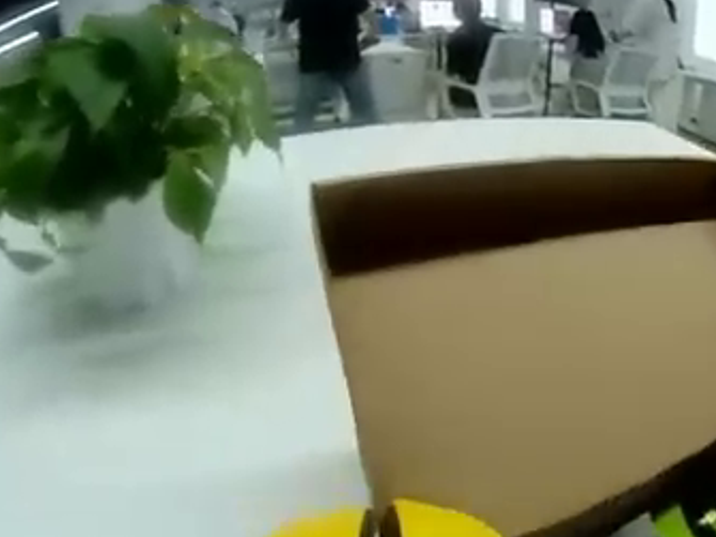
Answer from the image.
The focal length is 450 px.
**how much further back is pixel (685, 101) compared to pixel (272, 424)
Measure in m.**
3.280 m

**Guess how far pixel (419, 409) is from the lens. Measure in m.**
0.166 m

**Please verify whether the lens is less than 0.3 m from pixel (24, 330). True or false?**
false

**What's the z-distance of pixel (84, 88) from the camera? Measure in m.**
0.255 m

**Does the camera see pixel (633, 307) at a greater distance than pixel (687, 13)? True or false?**
false

**From pixel (685, 101), how far is pixel (687, 13)? Measure in m.**
1.261 m

